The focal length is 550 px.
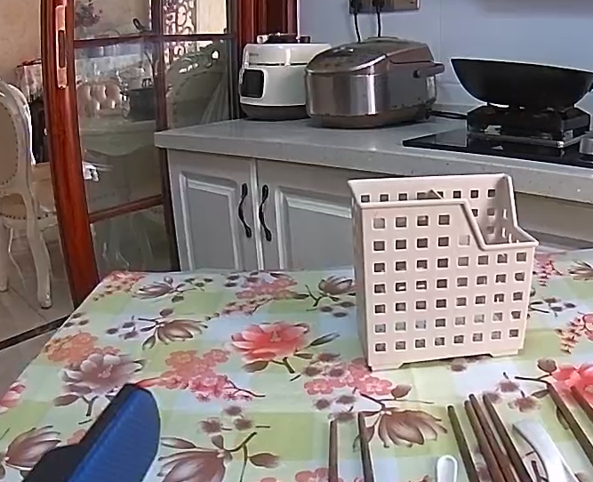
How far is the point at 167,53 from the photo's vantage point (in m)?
1.657

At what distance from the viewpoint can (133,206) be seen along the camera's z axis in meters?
1.670

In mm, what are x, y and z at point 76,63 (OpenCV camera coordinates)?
(-644, -493, 1423)

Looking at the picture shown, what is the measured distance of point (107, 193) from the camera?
158.8 cm

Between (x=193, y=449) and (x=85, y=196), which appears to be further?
(x=85, y=196)

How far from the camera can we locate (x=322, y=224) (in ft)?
3.782

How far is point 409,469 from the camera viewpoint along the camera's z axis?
33.8cm

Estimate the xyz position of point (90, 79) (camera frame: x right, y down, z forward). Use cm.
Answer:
(-61.2, -45.7, 147.2)

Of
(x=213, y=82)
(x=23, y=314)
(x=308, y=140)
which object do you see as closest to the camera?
(x=308, y=140)

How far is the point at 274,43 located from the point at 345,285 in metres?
1.100

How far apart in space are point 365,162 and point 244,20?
1.022 metres

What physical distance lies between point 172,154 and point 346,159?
2.088ft

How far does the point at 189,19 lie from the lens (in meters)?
1.691

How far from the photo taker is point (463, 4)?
1.375m

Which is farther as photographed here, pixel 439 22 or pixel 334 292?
pixel 439 22

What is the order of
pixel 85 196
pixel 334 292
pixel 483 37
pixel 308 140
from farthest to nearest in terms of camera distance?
1. pixel 85 196
2. pixel 483 37
3. pixel 308 140
4. pixel 334 292

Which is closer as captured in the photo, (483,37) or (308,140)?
(308,140)

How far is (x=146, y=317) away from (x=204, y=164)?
84.9cm

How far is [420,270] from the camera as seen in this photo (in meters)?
0.427

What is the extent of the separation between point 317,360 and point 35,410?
0.259 m

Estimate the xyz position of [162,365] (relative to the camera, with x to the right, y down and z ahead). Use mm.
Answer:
(-126, 114, 489)

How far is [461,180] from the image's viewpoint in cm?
48.2

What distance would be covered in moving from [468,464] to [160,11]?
5.344 ft
